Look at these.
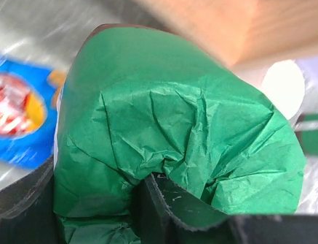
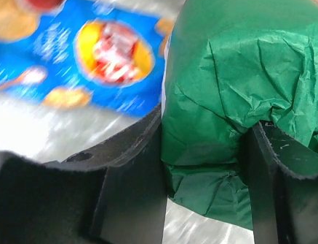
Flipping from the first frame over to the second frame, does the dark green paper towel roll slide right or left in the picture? right
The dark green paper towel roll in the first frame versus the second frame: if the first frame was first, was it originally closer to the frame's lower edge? yes
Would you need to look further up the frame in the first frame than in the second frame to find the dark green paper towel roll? no
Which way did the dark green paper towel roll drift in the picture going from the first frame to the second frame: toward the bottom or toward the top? toward the top
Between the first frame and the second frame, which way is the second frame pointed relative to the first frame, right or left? left
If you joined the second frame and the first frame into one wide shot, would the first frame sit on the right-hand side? yes
